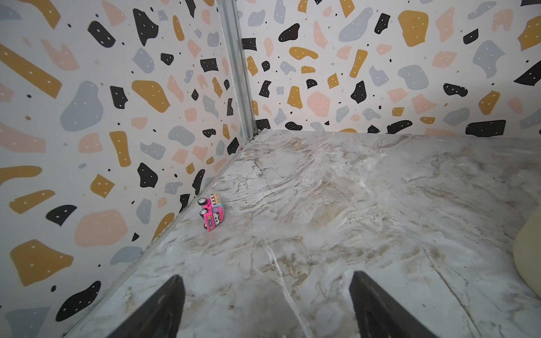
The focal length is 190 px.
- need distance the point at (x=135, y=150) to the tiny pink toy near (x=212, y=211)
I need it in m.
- 0.160 m.
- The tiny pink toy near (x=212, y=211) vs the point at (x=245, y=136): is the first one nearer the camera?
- Yes.
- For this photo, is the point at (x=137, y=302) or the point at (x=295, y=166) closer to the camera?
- The point at (x=137, y=302).
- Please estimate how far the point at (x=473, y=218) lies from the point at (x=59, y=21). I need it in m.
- 0.536 m.
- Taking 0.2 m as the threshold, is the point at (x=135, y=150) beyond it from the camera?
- Yes.
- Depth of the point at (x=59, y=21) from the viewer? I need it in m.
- 0.217 m.
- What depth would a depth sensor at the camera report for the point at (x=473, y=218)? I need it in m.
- 0.234 m.
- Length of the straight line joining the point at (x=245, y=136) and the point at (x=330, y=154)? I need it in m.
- 0.279 m.
